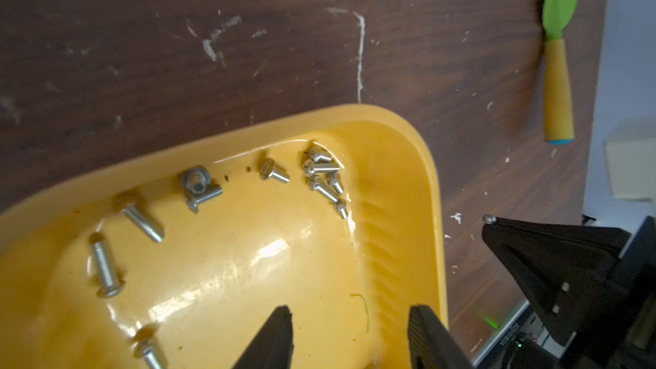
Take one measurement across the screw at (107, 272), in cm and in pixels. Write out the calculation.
Actual size ≈ 2.5 cm
Opposite edges: (103, 238), (111, 297)
Size in the image = sqrt((111 - 103)^2 + (297 - 238)^2) = 60 px
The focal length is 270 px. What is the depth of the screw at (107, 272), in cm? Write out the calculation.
Distance = focal length * actual size / size in the image = 270 * 2.5 / 60 = 11.2 cm
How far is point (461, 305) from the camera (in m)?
0.292
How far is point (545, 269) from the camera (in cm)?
16.1
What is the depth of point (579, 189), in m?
0.435
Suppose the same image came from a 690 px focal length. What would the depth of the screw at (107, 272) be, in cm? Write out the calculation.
Distance = focal length * actual size / size in the image = 690 * 2.5 / 60 = 28.8 cm
